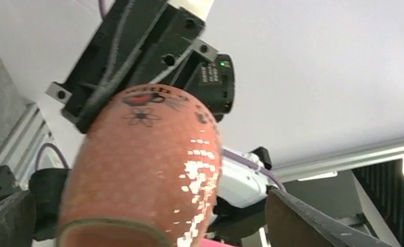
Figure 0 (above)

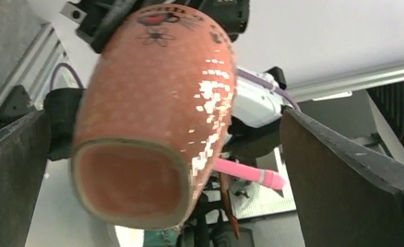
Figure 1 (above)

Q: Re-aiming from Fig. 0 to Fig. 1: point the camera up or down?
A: Down
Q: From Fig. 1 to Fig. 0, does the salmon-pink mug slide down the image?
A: Yes
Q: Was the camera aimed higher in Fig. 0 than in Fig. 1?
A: Yes
